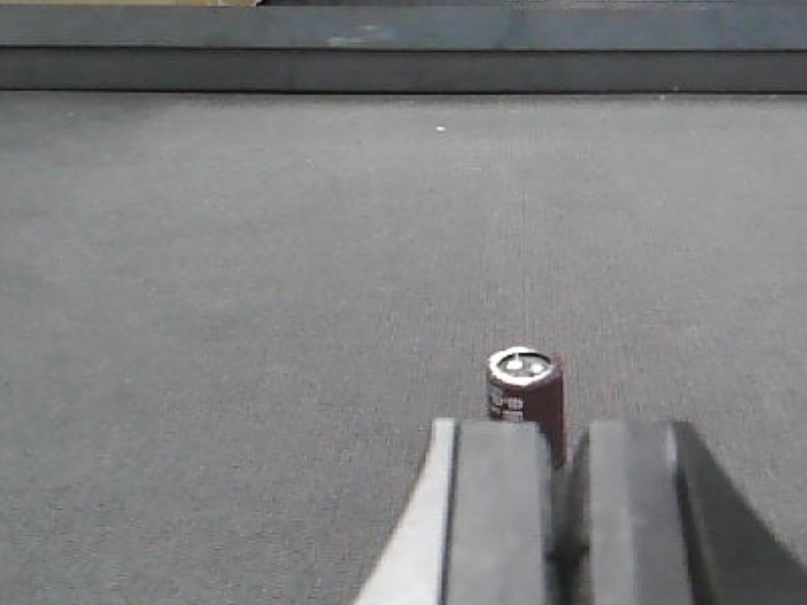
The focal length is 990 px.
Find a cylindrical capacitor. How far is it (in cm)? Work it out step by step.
Location: (527, 388)
Edge pixels: (487, 406), (563, 406)
Span in the image = 563 − 487 = 76 px
True span ≈ 3.0 cm
Depth = focal length × true span ÷ span in the image = 990 × 3.0 ÷ 76 = 39.1 cm
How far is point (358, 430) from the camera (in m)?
0.412
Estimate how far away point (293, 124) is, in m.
0.816
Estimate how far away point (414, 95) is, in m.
0.898
